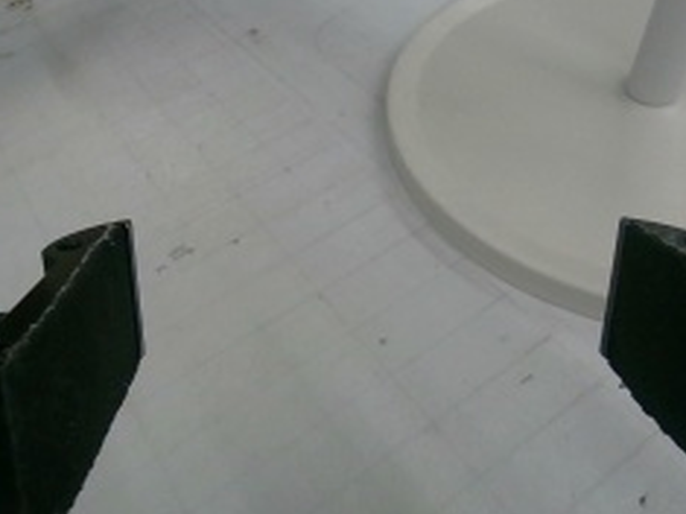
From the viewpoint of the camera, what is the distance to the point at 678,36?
22.6 cm

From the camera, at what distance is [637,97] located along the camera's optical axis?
0.249m

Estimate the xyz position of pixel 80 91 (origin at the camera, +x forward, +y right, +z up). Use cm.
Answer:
(30.1, -12.9, 8.1)

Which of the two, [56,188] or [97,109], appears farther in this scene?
[97,109]

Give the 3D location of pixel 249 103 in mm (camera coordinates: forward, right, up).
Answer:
(285, -43, 70)

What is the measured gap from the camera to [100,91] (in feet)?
0.983

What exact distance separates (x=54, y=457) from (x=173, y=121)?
0.229 meters

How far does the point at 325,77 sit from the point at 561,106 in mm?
105

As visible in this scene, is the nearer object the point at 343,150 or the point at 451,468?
the point at 451,468

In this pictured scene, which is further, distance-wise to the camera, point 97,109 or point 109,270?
point 97,109

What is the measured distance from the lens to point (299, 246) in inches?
9.07

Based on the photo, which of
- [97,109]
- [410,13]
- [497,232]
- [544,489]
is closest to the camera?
[544,489]

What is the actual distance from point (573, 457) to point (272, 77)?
0.675 ft

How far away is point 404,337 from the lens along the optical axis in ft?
0.671

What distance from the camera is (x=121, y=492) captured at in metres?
0.179

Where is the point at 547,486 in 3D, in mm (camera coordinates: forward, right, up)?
(174, 54, -61)

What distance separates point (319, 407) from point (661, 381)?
0.114 metres

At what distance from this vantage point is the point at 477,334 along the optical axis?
20.4 centimetres

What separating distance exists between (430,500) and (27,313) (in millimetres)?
131

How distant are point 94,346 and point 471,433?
0.126 meters

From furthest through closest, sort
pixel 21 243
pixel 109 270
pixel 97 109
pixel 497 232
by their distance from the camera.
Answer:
1. pixel 97 109
2. pixel 21 243
3. pixel 497 232
4. pixel 109 270

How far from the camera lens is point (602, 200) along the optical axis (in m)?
0.220

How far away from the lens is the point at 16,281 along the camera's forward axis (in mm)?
229
